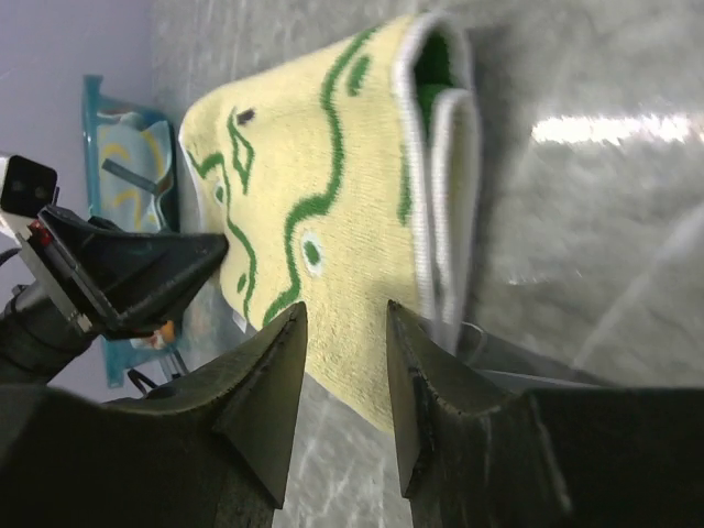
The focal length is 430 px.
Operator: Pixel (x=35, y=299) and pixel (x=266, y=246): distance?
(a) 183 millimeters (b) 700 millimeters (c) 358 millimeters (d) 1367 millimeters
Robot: a
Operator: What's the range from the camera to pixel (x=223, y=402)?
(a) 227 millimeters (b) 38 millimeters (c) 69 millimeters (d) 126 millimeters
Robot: c
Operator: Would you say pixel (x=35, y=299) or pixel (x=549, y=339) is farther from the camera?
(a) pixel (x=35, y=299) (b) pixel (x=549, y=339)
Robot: a
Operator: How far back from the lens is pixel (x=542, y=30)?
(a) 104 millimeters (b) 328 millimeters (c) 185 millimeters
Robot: a
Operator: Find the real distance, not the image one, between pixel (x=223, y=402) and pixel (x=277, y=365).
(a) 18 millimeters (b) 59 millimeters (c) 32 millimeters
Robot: c
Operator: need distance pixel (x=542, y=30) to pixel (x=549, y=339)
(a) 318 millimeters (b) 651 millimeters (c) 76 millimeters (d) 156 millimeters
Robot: c
